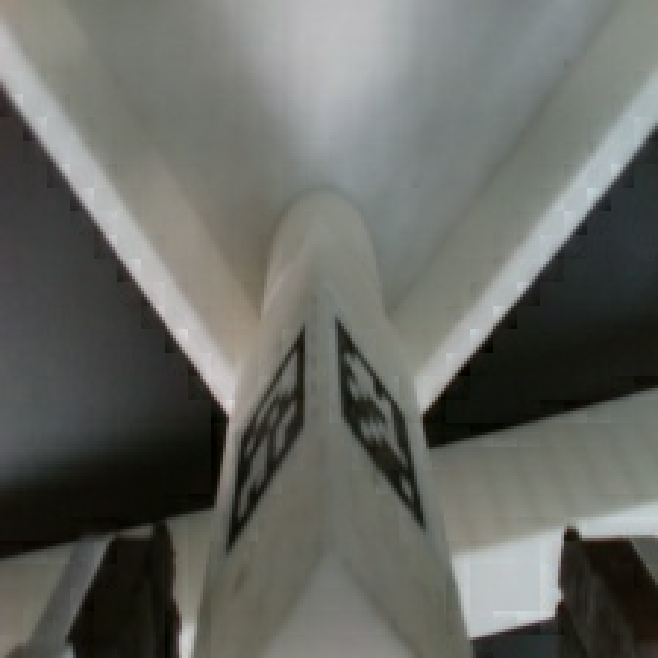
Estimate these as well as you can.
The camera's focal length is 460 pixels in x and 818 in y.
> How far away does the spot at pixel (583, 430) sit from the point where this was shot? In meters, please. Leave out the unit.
0.152
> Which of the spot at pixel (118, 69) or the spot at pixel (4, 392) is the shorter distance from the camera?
spot at pixel (118, 69)
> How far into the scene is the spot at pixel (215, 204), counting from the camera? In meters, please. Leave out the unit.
0.136
